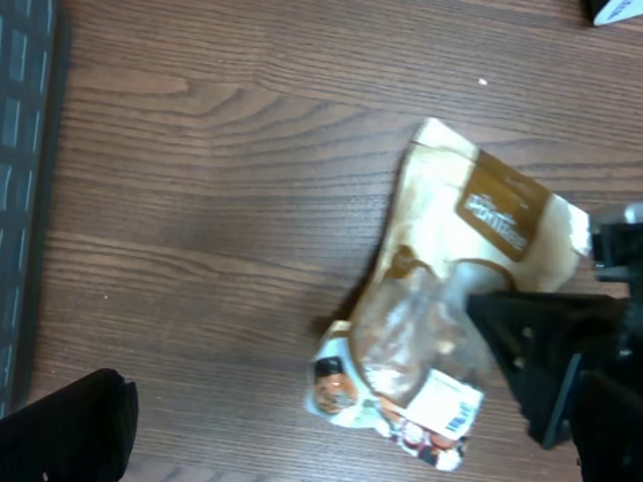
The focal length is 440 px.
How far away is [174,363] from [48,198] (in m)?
0.15

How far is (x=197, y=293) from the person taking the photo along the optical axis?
0.33 meters

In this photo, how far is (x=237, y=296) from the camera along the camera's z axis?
327mm

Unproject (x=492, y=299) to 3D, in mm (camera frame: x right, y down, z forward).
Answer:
(119, 41, 297)

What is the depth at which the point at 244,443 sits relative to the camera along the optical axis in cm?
33.0

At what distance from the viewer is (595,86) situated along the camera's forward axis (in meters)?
0.33

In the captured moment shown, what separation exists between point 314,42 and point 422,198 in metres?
0.14

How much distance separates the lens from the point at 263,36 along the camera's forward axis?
0.32m

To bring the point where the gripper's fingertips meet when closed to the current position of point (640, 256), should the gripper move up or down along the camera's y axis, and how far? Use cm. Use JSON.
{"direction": "up", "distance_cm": 2.6}

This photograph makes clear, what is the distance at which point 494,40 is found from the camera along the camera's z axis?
12.88 inches

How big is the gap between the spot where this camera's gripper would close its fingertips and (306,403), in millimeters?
252

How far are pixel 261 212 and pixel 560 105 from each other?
24.5cm

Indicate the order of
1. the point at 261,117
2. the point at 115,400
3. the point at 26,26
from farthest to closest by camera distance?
the point at 261,117 → the point at 26,26 → the point at 115,400

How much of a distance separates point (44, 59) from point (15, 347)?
0.600 feet

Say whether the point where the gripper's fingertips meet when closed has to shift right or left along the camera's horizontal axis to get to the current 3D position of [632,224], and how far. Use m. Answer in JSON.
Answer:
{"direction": "right", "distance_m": 0.152}

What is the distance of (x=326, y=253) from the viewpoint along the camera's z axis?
1.075 feet

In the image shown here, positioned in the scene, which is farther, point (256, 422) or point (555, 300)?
point (256, 422)

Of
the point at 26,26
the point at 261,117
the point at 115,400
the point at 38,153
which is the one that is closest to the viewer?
the point at 115,400

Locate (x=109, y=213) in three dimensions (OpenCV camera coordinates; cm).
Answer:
(-15.5, -2.0, 32.5)

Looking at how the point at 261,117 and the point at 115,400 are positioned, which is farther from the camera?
the point at 261,117

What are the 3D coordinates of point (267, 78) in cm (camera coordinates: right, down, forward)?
(-4.0, -12.1, 32.5)

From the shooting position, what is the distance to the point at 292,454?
13.03 inches

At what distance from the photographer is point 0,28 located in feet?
0.76

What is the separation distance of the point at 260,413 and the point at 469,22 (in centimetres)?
33.8

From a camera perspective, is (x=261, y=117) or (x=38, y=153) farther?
(x=261, y=117)

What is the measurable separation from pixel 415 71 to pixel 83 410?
1.032 ft

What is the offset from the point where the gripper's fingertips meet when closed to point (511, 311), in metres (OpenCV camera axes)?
(0.119, 0.011, 0.180)
